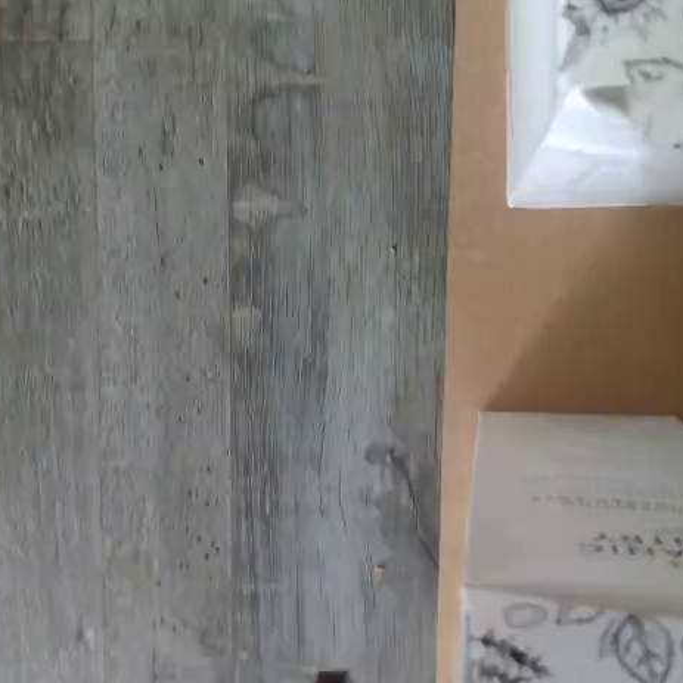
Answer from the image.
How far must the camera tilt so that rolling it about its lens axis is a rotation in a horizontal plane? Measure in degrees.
roughly 8°

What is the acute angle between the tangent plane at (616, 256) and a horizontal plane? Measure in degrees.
roughly 4°

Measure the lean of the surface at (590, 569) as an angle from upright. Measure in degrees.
roughly 0°

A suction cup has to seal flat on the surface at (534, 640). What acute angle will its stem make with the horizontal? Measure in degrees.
roughly 77°

